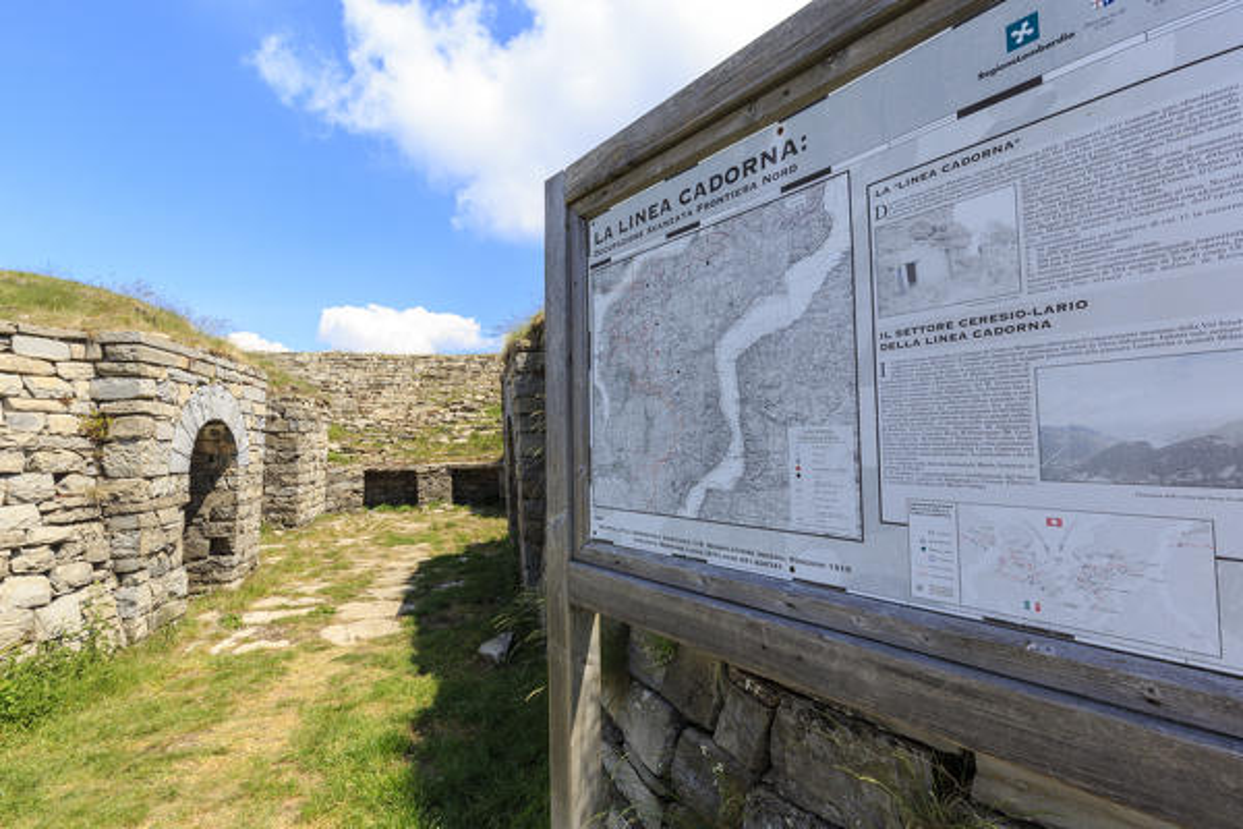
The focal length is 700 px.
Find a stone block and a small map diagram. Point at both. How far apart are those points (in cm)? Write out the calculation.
Stone block: at (744, 728), depth ~ 135.4 cm
Small map diagram: at (1094, 573), depth ~ 83.9 cm
Difference in the image plane ~ 53.4 cm
Depth difference = 135.4 - 83.9 = 51.5 cm
Distance = sqrt(difference in the image plane**2 + depth difference**2) = sqrt(53.4**2 + 51.5**2) = 74.2 cm
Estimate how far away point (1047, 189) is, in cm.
86.8
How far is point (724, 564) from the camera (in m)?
1.233
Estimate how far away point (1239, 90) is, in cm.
75.9
